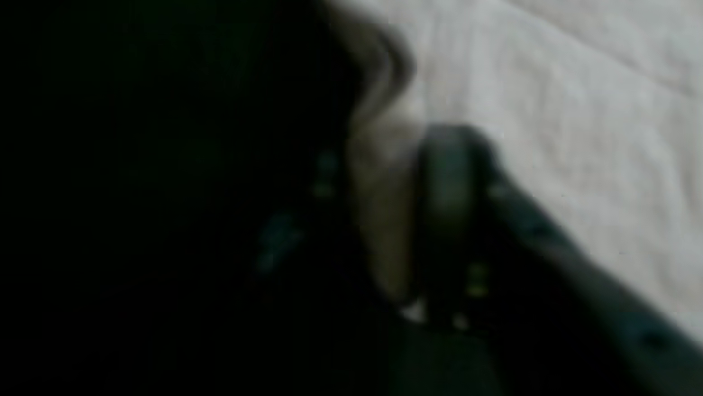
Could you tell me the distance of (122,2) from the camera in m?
0.103

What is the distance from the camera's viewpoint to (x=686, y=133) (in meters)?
0.155

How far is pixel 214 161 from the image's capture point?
0.107 metres

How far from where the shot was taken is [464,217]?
3.60 inches

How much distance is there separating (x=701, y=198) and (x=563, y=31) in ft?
0.251

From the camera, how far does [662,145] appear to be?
151 mm

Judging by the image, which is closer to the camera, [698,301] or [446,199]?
[446,199]

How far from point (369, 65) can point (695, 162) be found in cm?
12.3

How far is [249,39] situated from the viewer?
11.0 cm

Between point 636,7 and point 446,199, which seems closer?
point 446,199

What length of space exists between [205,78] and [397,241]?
0.176 feet

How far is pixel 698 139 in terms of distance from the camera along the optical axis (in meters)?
0.156

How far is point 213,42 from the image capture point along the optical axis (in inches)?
4.24

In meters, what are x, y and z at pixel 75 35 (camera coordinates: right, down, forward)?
(-0.054, -0.032, 0.100)

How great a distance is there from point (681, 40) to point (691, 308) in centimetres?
9.1

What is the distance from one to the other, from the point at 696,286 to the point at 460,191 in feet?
0.383

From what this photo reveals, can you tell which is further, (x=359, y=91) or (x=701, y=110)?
(x=701, y=110)

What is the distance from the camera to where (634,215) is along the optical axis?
5.76 inches

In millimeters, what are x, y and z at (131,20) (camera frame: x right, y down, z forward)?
(-45, -36, 103)

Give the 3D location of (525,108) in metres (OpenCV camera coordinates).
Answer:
(0.050, -0.026, 0.135)
